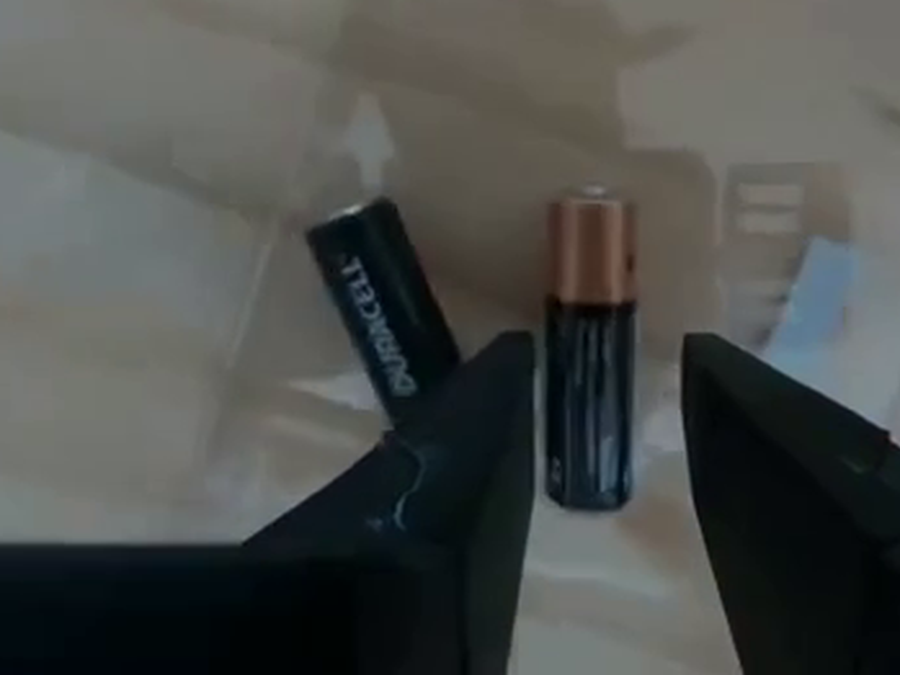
What planar nudge makes the fingers point straight at the copper-capped battery at (589, 215)? Tell me briefly.
Answer:
About 0.1 centimetres to the left and 1.4 centimetres up.
How far in front of the end effector tip, along its axis, is the copper-capped battery at (589, 215)? Tell me briefly.
Answer:
Roughly 1.8 centimetres ahead of the tips.
